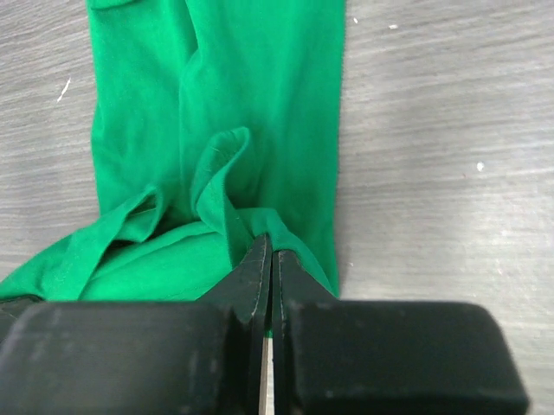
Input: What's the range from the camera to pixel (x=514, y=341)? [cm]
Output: 18.8 cm
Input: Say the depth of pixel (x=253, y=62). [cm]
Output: 20.8 cm
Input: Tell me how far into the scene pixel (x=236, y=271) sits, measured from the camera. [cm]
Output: 10.2 cm
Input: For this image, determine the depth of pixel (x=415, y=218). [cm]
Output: 19.7 cm
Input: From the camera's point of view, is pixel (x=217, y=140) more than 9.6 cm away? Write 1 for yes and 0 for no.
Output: 1
